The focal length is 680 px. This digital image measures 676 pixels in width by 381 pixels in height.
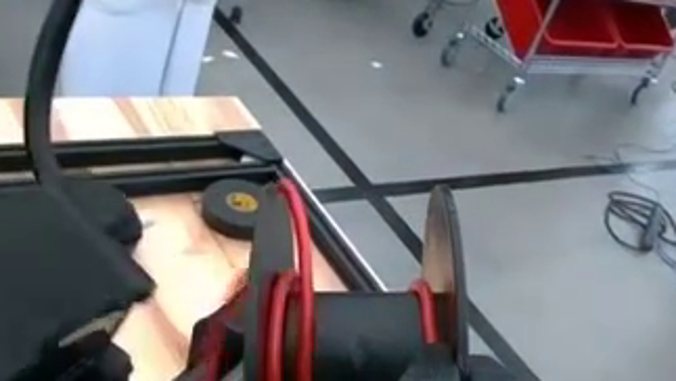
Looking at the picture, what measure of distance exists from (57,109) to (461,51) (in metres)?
2.989

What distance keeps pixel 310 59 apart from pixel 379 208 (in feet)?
3.341

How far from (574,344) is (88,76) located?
5.015 ft

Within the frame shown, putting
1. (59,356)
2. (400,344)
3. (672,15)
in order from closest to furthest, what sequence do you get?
1. (400,344)
2. (59,356)
3. (672,15)

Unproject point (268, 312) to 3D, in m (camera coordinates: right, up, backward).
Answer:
(-0.013, -0.023, -0.125)

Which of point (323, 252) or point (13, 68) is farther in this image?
point (13, 68)

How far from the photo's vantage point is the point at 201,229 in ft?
2.252

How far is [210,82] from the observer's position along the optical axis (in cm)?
257.0

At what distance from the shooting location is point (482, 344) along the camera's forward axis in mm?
1813

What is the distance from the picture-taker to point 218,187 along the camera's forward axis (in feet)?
2.367

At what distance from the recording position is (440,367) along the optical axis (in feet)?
0.309

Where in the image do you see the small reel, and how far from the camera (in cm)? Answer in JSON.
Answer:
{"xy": [350, 335], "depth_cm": 12.5}

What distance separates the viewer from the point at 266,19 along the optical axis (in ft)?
10.437

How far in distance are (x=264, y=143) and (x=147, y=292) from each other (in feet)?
2.142

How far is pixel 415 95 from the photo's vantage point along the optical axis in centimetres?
299.8

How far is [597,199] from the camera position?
8.884ft

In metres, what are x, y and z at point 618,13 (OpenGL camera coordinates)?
(1.404, 0.881, -3.374)
